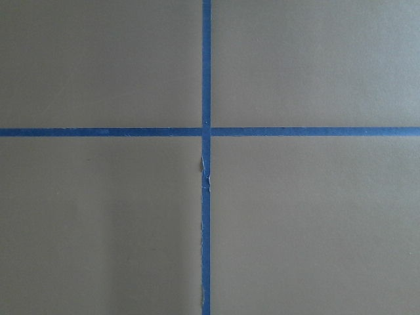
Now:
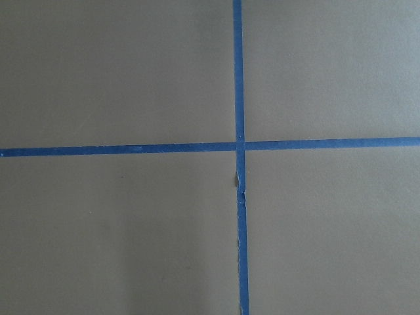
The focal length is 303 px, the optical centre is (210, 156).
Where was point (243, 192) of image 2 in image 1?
[207, 177]
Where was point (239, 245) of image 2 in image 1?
[202, 228]
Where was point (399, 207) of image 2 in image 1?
[359, 195]
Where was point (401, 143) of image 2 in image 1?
[365, 132]
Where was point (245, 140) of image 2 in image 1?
[211, 125]
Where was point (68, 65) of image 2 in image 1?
[35, 45]
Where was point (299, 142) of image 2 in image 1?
[264, 129]
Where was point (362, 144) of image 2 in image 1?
[326, 133]
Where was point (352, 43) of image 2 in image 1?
[322, 30]
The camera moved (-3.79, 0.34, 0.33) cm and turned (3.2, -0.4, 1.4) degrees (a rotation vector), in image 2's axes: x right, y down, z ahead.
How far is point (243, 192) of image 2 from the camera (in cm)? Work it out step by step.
Same point in image 1: (207, 177)
Lens distortion: small
With the camera's turn undone = (207, 177) rotated by (-3.2, 0.4, -1.4) degrees = (210, 194)
Shift in x = 210 - 243 = -33 px
Pixels from centre = 210 - 210 = 0 px
Depth = (focal length × move right - pixels from centre × move ahead) / shift = (303 × (-3.79) - 0 × 0.33) / (-33) = (-1148.37 - 0) / (-33) = -1148.37 / (-33) = 34.8 cm
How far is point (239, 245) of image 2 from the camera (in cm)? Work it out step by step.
Same point in image 1: (202, 228)
Lens distortion: small
With the camera's turn undone = (202, 228) rotated by (-3.2, 0.4, -1.4) degrees = (206, 246)
Shift in x = 206 - 239 = -33 px
Pixels from centre = 206 - 210 = -4 px
Depth = (focal length × move right - pixels from centre × move ahead) / shift = (303 × (-3.79) - (-4) × 0.33) / (-33) = (-1148.37 - (-1.32)) / (-33) = -1147.05 / (-33) = 34.8 cm
